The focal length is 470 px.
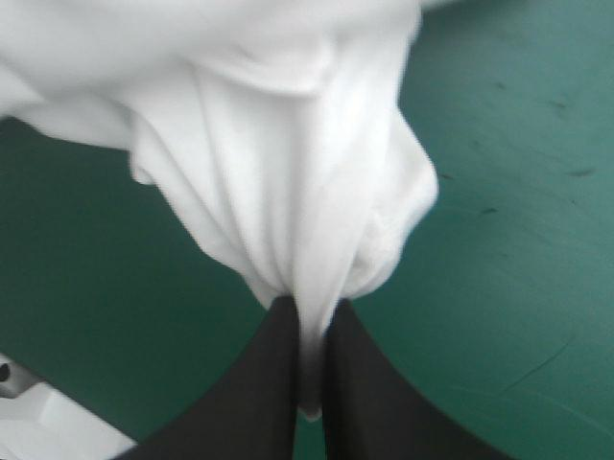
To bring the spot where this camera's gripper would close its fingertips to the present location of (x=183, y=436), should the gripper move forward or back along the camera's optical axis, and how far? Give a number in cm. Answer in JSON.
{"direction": "back", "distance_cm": 5.9}

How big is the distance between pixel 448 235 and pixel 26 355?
199 mm

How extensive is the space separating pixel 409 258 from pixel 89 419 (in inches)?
6.47

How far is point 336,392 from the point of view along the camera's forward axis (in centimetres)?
8.5

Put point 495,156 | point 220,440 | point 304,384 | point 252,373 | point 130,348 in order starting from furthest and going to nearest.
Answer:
point 130,348 → point 495,156 → point 304,384 → point 252,373 → point 220,440

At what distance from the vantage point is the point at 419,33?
6.37 inches

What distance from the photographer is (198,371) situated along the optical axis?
212mm

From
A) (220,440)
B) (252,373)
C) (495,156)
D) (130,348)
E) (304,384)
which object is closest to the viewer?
(220,440)

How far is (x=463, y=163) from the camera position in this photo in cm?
17.2

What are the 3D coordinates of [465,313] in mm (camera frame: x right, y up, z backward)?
(63, -42, -187)

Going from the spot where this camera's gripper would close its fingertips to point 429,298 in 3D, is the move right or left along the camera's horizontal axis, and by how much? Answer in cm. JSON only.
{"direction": "right", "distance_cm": 4.7}

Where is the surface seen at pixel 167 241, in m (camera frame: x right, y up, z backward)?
(-0.058, -0.014, -0.200)

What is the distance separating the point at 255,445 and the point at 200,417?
12 millimetres

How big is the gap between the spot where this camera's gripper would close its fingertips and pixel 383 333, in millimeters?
81

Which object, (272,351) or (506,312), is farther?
(506,312)

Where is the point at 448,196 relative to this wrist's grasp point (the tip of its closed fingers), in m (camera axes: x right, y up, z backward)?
(0.051, 0.036, -0.054)

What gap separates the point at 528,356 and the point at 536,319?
16 millimetres

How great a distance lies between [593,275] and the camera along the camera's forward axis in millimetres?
174

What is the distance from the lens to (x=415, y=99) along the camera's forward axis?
0.168m

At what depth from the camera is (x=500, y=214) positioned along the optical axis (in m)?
0.175

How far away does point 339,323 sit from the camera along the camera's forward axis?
10.2 centimetres

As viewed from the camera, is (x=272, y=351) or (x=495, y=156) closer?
(x=272, y=351)

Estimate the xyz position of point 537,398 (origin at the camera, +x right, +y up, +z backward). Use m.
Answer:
(0.092, -0.075, -0.190)

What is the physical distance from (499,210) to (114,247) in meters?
0.157

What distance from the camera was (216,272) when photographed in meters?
0.200

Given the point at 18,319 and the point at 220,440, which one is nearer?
the point at 220,440

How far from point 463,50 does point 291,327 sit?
0.371 ft
